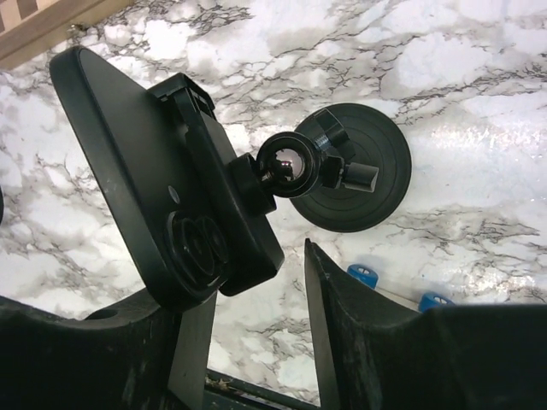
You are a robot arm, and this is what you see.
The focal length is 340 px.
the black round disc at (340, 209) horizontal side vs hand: right
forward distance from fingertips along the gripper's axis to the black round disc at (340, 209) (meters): 0.106
